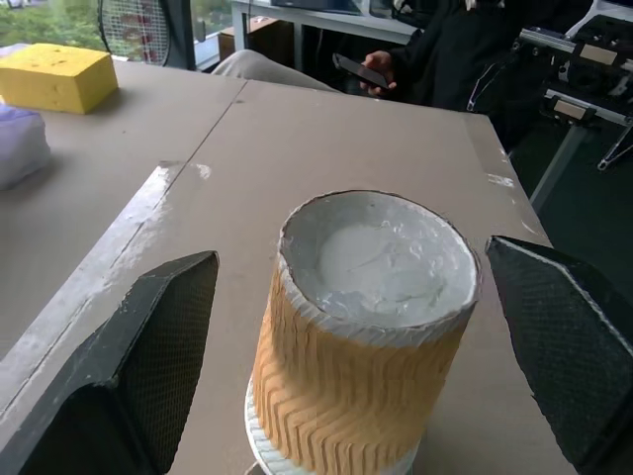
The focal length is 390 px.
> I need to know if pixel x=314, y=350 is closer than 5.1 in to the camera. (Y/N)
Y.
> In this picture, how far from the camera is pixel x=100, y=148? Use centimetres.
42.1 cm.
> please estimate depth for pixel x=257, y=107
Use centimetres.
54.0 cm.
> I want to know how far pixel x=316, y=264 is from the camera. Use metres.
0.109 m.
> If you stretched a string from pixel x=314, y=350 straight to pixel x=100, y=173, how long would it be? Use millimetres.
370 mm.
